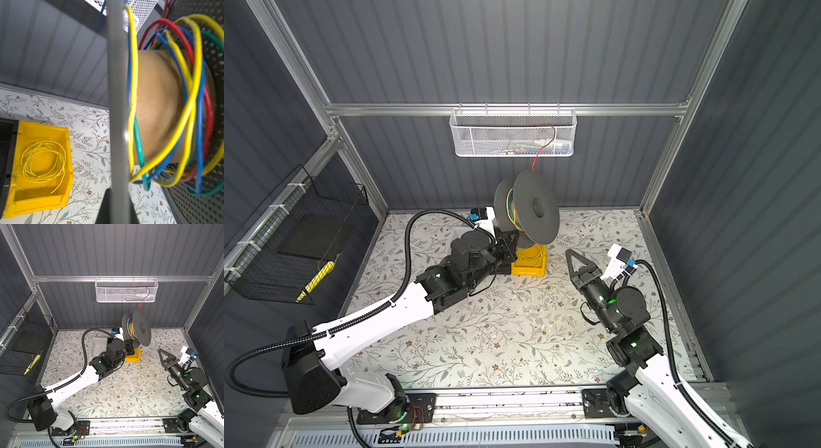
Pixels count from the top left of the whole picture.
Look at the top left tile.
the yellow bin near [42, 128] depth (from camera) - 373 millimetres
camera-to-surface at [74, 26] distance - 429 millimetres
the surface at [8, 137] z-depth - 362 millimetres
